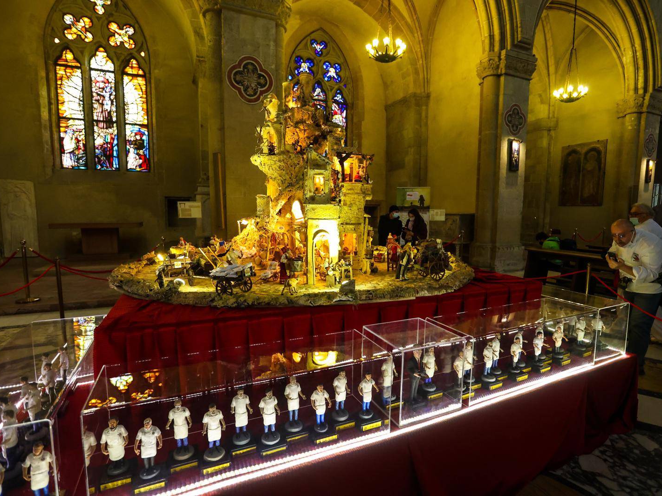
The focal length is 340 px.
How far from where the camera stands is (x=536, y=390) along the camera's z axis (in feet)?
10.2

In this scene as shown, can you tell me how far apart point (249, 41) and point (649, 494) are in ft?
32.3

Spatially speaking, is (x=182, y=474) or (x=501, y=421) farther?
(x=501, y=421)

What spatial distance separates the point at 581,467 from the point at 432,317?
1906mm

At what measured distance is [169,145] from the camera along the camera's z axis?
13.8m

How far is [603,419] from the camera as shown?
11.6ft

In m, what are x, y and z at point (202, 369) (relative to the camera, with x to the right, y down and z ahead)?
(-0.99, 0.94, 2.70)

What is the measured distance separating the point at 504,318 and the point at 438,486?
2005 mm

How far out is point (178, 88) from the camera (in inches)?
537

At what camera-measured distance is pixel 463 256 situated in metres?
12.4

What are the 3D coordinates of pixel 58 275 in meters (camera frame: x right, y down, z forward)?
(-4.36, 0.44, 5.72)

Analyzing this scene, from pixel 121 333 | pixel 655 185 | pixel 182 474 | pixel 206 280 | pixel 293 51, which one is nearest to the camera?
pixel 182 474

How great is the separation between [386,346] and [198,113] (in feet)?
42.9

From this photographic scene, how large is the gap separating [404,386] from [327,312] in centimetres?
144

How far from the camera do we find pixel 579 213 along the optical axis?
16211 millimetres

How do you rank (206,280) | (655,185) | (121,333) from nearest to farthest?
(121,333) < (206,280) < (655,185)

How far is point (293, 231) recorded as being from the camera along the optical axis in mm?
5225

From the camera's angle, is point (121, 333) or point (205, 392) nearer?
point (205, 392)

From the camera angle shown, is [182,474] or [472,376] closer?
[182,474]

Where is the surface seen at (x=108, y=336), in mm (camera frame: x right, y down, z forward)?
(-2156, 863, 3441)

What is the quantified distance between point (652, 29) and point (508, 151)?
9041 mm

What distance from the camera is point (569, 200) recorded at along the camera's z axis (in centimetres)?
1669

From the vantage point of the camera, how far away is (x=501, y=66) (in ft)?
33.2
